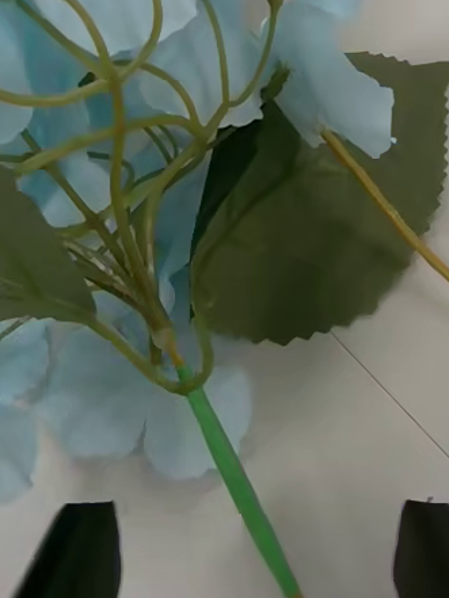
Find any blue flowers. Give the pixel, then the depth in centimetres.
(114, 145), 10 cm
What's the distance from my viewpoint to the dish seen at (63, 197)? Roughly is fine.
No dish visible.
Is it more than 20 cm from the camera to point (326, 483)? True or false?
False.
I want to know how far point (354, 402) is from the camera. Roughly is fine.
14 cm.
